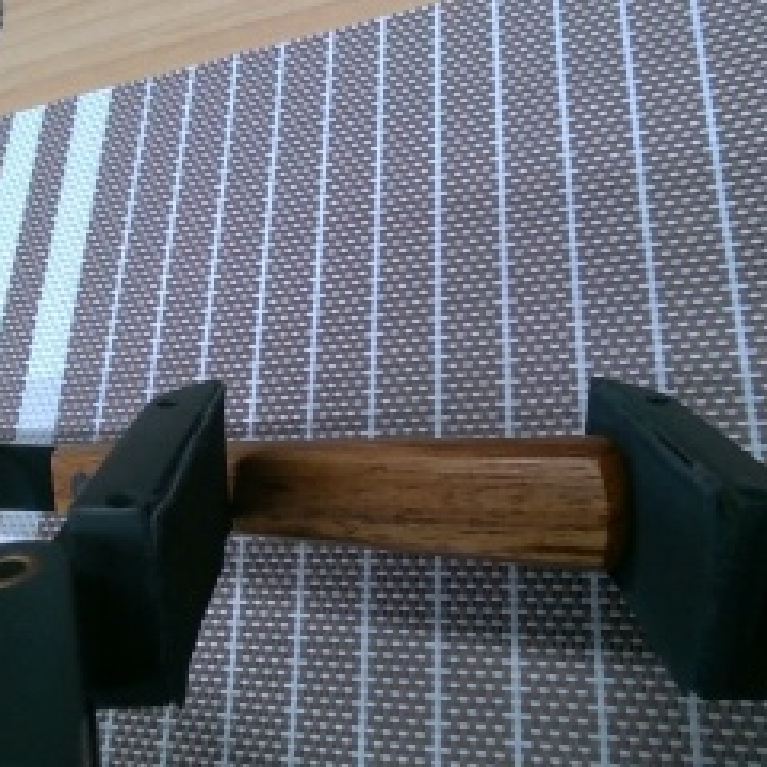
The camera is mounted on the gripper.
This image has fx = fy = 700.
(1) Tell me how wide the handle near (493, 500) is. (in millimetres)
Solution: 14 mm
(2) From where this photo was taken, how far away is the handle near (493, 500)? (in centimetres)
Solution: 8.6 cm
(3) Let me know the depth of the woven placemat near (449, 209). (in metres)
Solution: 0.141 m
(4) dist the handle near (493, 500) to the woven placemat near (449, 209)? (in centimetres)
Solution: 7.4 cm
